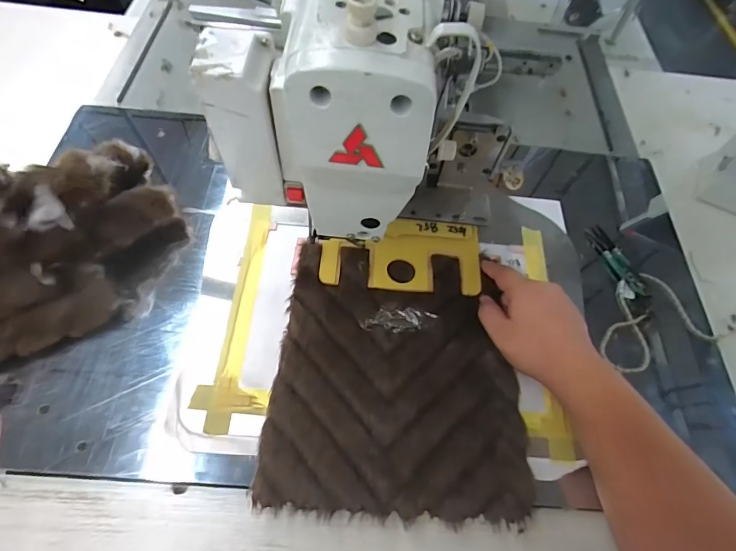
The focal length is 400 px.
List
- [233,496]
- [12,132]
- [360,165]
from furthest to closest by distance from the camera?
[12,132]
[233,496]
[360,165]

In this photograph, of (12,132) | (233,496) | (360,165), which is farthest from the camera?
(12,132)

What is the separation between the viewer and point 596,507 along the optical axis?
36.9 centimetres

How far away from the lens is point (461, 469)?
362mm

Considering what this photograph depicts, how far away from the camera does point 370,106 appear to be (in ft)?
0.81

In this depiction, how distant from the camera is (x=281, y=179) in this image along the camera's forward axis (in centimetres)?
32.4

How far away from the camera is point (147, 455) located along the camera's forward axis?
36.0 centimetres

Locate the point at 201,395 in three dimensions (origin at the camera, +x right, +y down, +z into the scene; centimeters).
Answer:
(-16.0, 11.5, 38.4)

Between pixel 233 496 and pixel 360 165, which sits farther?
pixel 233 496

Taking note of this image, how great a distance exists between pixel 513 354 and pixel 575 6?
2.684ft

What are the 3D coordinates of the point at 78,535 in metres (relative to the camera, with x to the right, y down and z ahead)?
(-0.250, 0.226, 0.346)

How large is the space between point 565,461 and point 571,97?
1.842 ft

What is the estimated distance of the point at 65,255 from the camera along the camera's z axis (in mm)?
391

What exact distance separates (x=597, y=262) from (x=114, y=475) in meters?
0.56

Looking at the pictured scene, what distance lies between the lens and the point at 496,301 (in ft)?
1.41

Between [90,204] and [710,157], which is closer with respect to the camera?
[90,204]

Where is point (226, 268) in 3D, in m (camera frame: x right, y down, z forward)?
(-0.160, -0.008, 0.452)

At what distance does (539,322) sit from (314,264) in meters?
0.24

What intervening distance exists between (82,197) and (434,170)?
38.1 cm

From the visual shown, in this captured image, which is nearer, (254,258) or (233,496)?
(233,496)

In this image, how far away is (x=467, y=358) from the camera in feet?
1.35

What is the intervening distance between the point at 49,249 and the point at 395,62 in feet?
1.19

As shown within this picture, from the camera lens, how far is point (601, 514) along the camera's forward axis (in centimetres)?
35.6
